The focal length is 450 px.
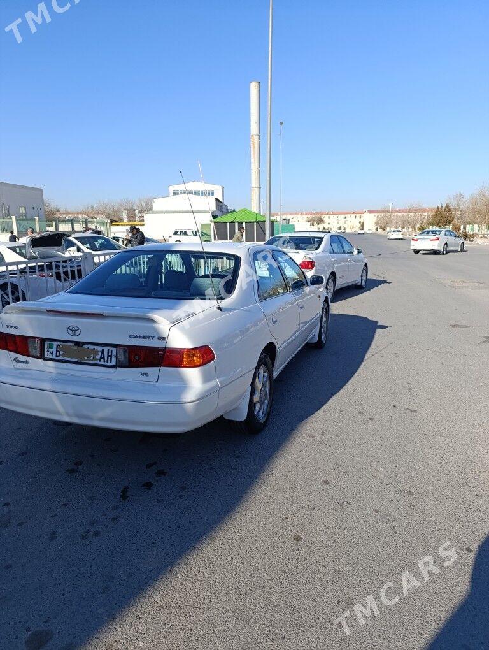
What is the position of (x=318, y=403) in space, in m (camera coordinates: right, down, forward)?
(0.72, 0.76, 4.36)

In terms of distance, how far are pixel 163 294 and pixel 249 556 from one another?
1.99 m

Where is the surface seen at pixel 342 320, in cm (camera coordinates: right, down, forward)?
(181, -8, 828)

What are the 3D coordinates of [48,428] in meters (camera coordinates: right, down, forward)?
(-1.69, 0.89, 3.87)

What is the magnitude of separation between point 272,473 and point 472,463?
148cm

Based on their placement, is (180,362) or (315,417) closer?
(180,362)

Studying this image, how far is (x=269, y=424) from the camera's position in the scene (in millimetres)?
3914

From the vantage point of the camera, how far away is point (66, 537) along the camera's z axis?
2527 millimetres

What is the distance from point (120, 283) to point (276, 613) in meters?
2.68

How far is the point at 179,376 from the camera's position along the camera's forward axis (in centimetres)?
275

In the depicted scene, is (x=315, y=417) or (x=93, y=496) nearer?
(x=93, y=496)

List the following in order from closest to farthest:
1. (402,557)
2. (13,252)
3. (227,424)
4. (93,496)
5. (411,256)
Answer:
(402,557) < (93,496) < (227,424) < (13,252) < (411,256)

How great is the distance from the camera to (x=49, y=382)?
9.65 ft

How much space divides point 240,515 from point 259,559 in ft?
1.24

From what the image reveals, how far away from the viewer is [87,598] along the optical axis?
2.12 metres

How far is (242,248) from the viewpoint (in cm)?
416

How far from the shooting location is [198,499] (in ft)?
9.36

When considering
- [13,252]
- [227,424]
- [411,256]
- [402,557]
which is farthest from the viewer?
[411,256]

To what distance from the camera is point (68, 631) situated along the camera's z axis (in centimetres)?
194

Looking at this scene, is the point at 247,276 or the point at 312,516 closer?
the point at 312,516

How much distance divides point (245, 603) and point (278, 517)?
652 mm

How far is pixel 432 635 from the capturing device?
192cm

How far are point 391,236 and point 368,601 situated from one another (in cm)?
6307
